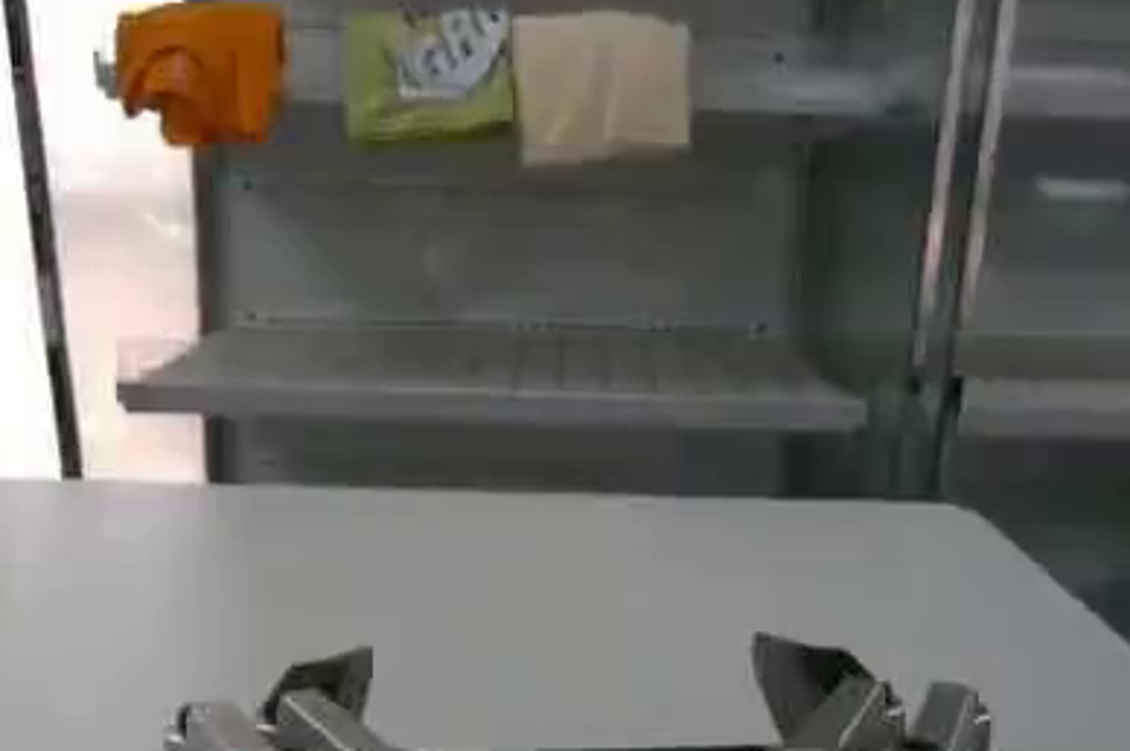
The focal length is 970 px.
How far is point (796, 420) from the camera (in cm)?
115.8
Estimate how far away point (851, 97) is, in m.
1.074
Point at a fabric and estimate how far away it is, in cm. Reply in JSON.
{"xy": [604, 65], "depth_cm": 105.0}
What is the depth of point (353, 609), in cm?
46.7
